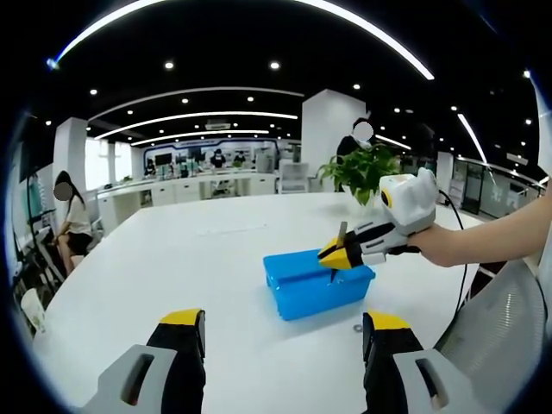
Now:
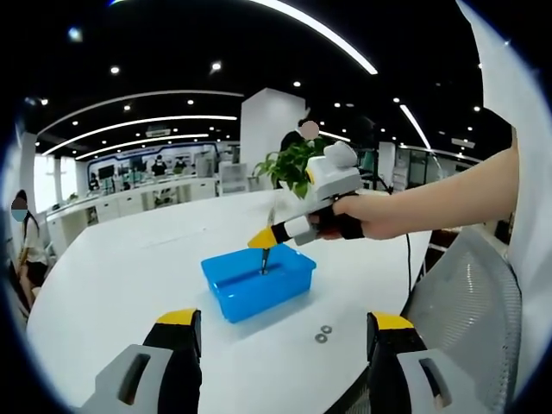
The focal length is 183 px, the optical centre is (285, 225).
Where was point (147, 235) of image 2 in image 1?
[206, 224]
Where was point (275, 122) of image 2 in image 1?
[336, 124]
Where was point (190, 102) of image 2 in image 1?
[249, 99]
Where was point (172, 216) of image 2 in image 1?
[230, 209]
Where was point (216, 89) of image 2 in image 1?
[276, 88]
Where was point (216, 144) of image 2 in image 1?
[276, 141]
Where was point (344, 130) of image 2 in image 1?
[404, 137]
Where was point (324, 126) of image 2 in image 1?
[384, 131]
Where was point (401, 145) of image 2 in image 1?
[459, 156]
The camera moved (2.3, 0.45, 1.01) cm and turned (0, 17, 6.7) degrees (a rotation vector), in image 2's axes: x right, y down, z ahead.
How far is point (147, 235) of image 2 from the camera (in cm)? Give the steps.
Match in image 1: (206, 224)
Lens distortion: too large to triangulate
Depth by eye ~ 51.4 cm
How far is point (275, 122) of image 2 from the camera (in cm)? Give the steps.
Match in image 1: (336, 124)
Lens distortion: too large to triangulate
Depth by eye ~ 306.0 cm
